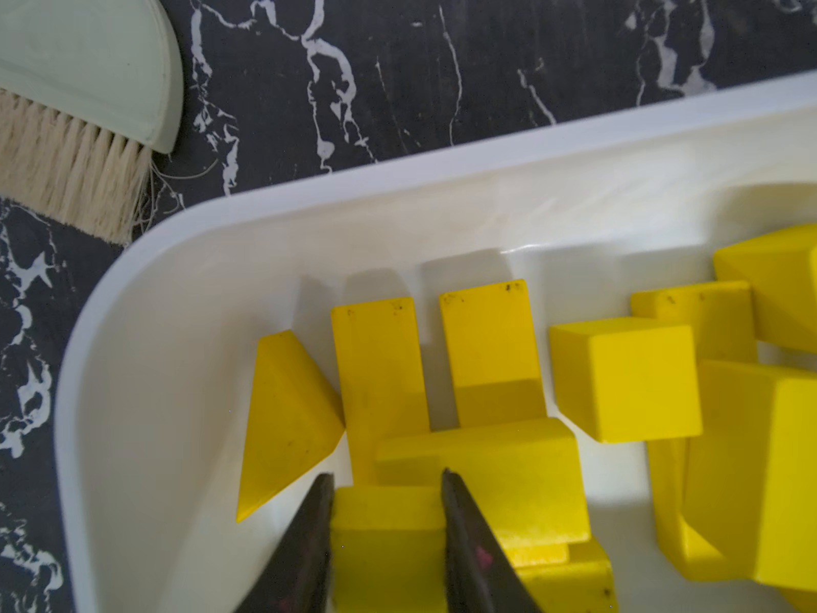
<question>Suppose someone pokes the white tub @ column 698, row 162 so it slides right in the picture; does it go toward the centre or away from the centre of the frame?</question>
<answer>away from the centre</answer>
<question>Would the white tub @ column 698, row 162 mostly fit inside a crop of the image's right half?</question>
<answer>yes</answer>
